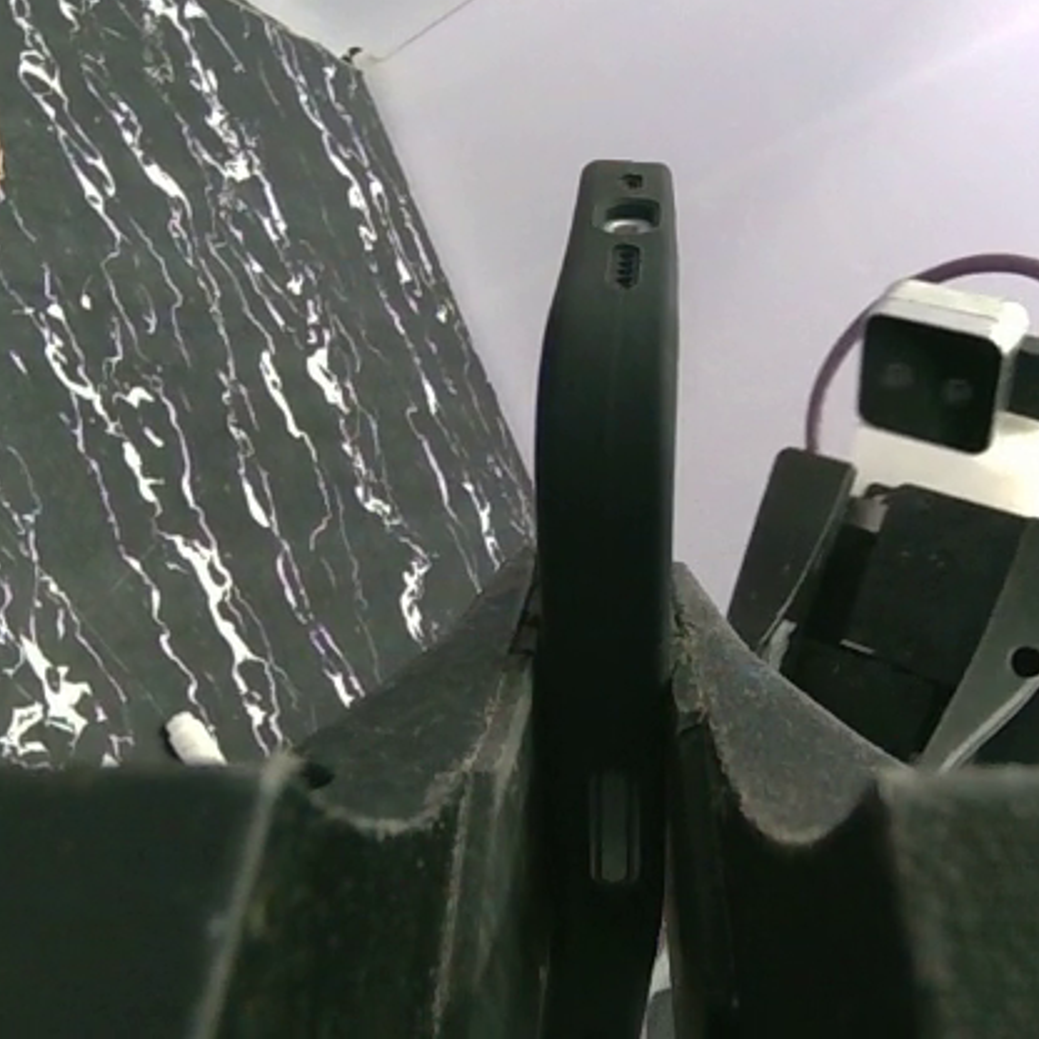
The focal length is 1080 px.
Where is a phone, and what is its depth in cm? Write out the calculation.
Pixel: (605, 375)
Opposite edges: (538, 597), (671, 599)
Size in the image = √((671 - 538)² + (599 - 597)²) = 133 px
Physical size ≈ 1.2 cm
Depth = focal length × physical size / size in the image = 1080 × 1.2 / 133 = 9.7 cm
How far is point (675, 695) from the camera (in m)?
0.095
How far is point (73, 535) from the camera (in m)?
0.422
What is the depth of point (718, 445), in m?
0.860
